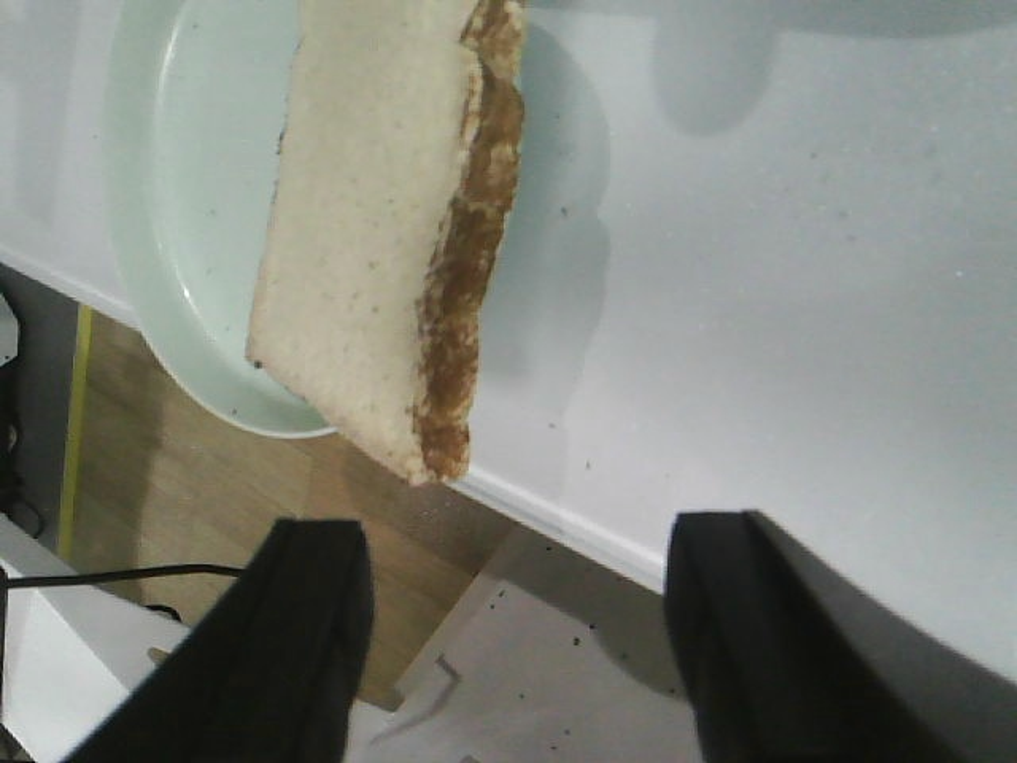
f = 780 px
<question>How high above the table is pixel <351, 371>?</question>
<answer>roughly 46 millimeters</answer>
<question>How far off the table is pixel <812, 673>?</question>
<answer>roughly 113 millimeters</answer>
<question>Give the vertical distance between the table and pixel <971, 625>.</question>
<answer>roughly 0 millimeters</answer>
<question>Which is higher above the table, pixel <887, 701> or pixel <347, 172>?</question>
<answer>pixel <887, 701></answer>
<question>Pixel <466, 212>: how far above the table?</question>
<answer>roughly 49 millimeters</answer>
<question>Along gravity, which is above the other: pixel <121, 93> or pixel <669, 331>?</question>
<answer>pixel <121, 93></answer>
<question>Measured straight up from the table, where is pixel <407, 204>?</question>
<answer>roughly 47 millimeters</answer>
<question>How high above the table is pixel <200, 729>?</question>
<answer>roughly 148 millimeters</answer>
